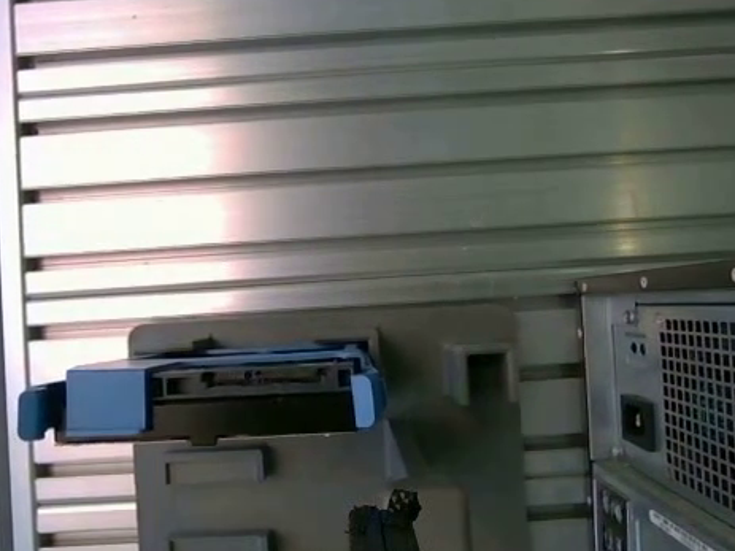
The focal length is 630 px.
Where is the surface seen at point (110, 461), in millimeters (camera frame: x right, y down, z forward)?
(-147, 106, 351)

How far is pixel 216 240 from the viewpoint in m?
0.359

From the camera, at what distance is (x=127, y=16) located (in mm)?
363

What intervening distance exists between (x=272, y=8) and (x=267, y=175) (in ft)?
0.320

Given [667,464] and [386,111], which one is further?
[386,111]

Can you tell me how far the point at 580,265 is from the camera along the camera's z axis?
0.363 m

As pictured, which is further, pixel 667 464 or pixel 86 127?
pixel 86 127

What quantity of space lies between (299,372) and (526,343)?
0.191 meters

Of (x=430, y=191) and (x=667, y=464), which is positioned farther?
(x=430, y=191)

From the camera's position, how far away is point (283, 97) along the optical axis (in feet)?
1.191

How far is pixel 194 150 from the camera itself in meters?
0.361

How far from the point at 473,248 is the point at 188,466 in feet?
0.656

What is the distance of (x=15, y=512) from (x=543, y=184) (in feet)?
1.173

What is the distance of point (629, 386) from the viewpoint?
12.92 inches

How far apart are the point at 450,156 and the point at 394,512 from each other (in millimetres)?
245

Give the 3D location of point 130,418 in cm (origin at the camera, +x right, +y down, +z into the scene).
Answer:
(-7.6, 4.6, 19.7)

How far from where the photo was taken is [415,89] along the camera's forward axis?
36.5 cm

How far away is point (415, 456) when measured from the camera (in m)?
0.348

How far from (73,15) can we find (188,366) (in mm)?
259

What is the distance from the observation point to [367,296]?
1.178 feet

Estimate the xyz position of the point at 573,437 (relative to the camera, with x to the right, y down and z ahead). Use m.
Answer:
(0.117, 0.092, 0.358)
